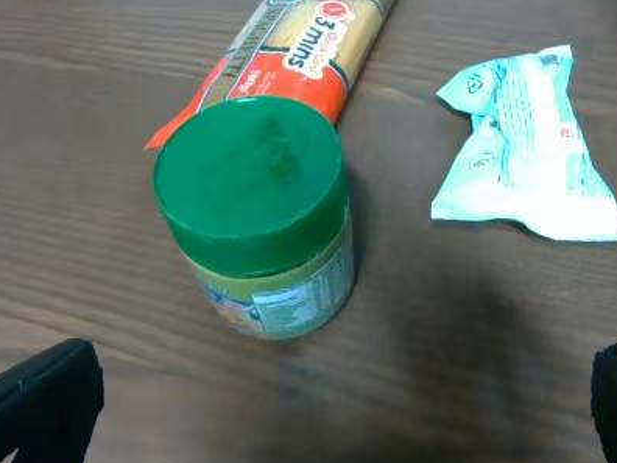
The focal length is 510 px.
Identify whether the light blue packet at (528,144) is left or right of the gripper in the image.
Right.
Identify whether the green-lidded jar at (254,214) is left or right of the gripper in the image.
Left.
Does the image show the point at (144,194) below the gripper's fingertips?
No.
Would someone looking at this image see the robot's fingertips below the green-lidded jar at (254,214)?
Yes.
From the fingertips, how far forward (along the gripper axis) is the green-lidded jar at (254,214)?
6.9cm.
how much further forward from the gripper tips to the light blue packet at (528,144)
14.2cm.
